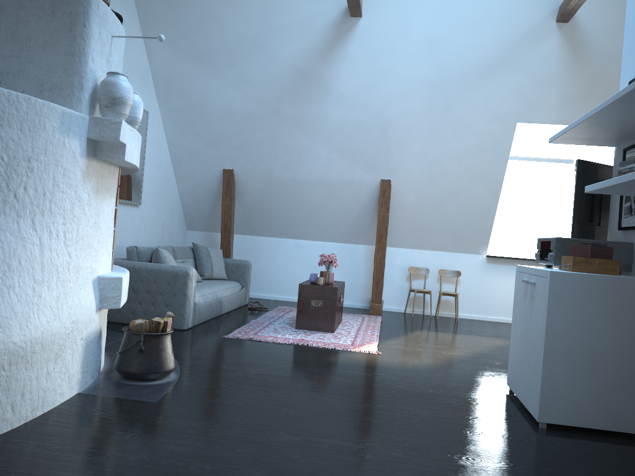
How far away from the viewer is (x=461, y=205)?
754cm

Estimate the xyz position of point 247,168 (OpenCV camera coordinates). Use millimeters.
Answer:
(-986, -968, 7701)

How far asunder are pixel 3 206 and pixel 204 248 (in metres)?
4.54

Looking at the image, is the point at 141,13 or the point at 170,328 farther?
the point at 141,13

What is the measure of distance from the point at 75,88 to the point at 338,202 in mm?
4977

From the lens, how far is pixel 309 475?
2311 millimetres

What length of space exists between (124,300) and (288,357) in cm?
146

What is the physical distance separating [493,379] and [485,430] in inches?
53.0

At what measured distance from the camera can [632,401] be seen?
313cm

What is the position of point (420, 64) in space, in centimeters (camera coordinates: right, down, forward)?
(119, -201, 636)

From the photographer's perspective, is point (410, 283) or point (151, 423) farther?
point (410, 283)

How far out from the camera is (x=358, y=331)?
19.9ft

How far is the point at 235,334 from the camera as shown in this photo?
5310mm

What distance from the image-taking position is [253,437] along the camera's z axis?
269 cm

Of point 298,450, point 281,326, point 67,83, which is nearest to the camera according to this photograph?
point 298,450

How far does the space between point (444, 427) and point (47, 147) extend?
263 centimetres

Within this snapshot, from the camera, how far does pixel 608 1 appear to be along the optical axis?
5.64 meters

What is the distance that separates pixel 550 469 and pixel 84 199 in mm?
2848

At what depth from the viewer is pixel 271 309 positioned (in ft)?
24.0

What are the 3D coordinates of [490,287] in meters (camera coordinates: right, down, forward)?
(2.53, 0.72, 8.02)

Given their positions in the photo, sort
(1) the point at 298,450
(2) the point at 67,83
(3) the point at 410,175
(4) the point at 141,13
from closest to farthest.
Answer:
(1) the point at 298,450
(2) the point at 67,83
(4) the point at 141,13
(3) the point at 410,175

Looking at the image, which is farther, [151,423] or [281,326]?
[281,326]

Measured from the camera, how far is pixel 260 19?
20.7 ft
